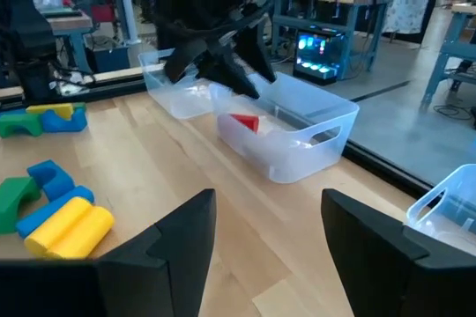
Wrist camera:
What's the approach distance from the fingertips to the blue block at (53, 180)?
20.9 cm
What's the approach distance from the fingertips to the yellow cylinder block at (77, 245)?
12.0 cm
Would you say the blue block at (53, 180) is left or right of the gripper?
left
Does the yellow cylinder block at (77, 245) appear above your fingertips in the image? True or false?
false
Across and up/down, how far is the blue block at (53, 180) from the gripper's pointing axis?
left 23.2 cm, down 8.7 cm
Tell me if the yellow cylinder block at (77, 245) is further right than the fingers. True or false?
false
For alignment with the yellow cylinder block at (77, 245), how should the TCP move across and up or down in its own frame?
left 16.1 cm, down 11.1 cm
